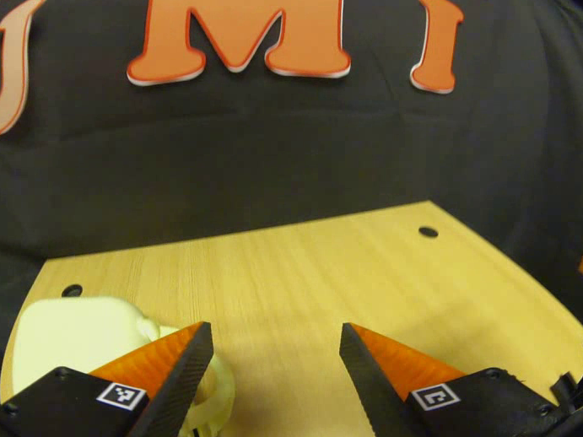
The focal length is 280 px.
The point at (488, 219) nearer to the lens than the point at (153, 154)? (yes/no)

No

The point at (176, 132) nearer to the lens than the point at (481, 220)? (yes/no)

Yes

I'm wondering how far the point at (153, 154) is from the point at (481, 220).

121.3 centimetres

